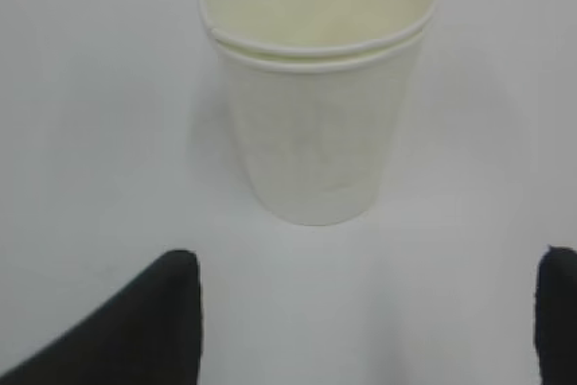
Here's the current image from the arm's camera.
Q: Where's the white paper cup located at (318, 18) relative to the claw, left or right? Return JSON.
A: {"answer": "left"}
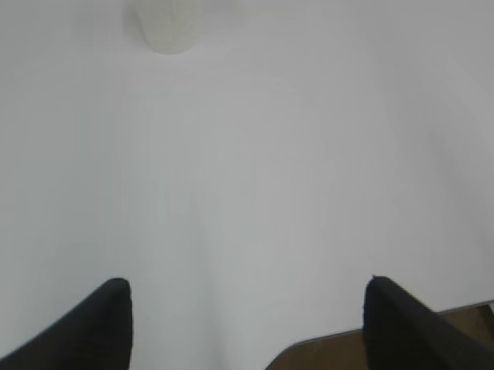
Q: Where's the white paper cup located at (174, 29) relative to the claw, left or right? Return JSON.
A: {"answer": "left"}
